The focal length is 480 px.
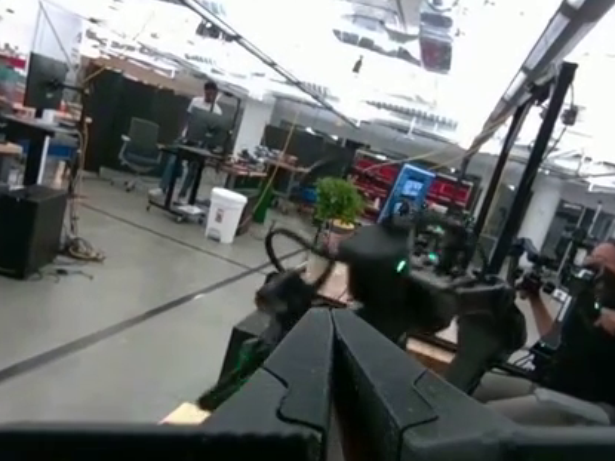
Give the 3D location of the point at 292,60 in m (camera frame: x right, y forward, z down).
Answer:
(-0.177, 5.584, -1.961)

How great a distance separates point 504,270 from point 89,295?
2774 millimetres

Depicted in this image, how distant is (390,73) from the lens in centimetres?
540.5

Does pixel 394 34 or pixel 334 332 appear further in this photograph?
pixel 394 34

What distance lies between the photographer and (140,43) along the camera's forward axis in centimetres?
568.8

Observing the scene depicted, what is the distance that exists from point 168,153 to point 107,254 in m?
2.08

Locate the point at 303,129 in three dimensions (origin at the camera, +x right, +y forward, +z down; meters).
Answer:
(-0.059, 5.751, -1.194)

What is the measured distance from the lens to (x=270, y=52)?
220.61 inches

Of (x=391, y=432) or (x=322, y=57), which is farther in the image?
(x=322, y=57)

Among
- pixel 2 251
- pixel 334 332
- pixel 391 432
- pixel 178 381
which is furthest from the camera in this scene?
pixel 2 251

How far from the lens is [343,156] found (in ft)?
18.68

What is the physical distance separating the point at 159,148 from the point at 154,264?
2.10m

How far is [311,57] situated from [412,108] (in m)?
1.29

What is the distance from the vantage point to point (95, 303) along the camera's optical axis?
127.42 inches

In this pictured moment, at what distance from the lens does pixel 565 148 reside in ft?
16.24

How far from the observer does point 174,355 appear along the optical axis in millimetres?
2854

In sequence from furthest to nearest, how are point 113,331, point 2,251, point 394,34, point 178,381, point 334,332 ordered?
point 394,34, point 2,251, point 113,331, point 178,381, point 334,332

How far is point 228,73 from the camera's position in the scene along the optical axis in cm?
571.4

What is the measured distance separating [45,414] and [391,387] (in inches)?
93.73

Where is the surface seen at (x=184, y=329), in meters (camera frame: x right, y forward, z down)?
(-0.839, 3.214, 0.676)

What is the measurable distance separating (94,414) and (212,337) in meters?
1.17

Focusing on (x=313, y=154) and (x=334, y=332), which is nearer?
(x=334, y=332)

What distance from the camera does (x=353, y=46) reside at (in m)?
5.42
